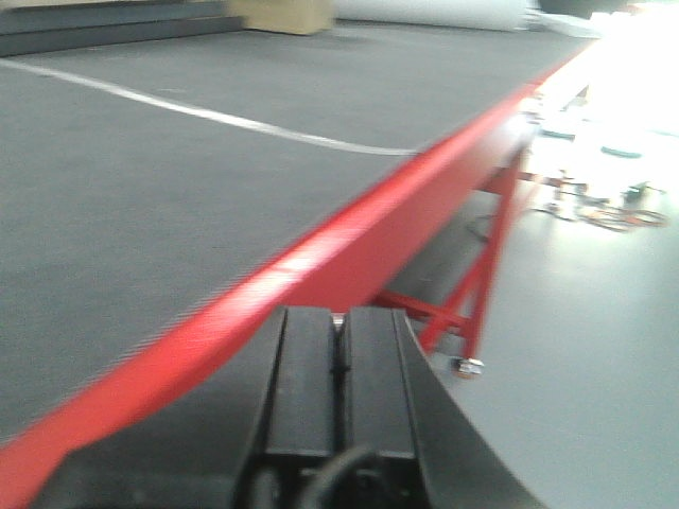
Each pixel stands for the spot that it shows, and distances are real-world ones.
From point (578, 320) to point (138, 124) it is 1379 millimetres.
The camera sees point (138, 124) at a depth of 691 millimetres.
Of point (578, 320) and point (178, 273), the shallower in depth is point (178, 273).
